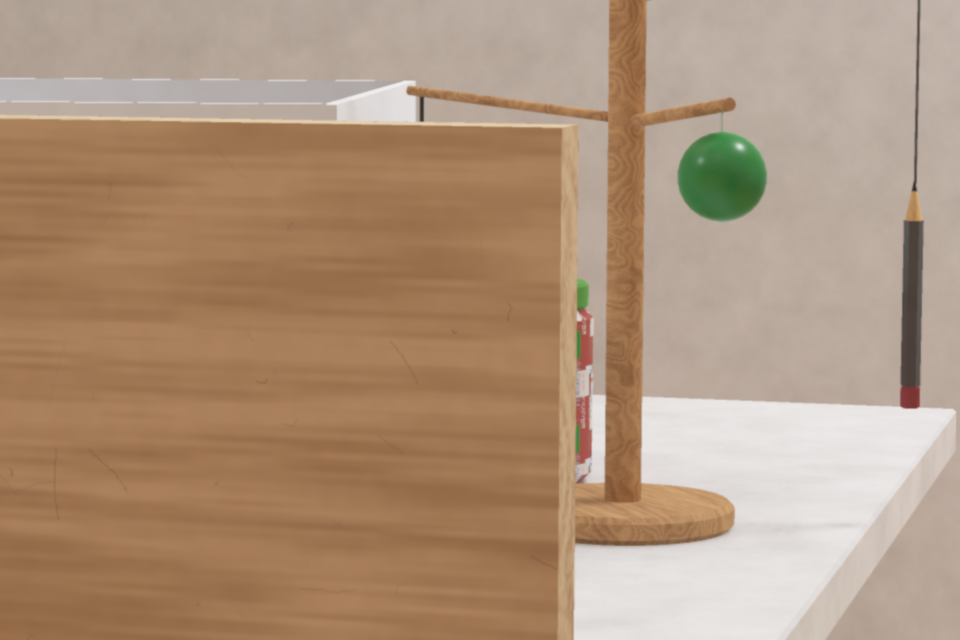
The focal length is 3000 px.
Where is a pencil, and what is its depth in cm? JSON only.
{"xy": [912, 304], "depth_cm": 153.7}
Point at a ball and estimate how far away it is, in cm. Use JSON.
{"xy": [722, 176], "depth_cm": 140.7}
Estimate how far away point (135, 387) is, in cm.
83.4
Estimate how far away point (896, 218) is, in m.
3.850
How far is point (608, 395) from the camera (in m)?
1.525
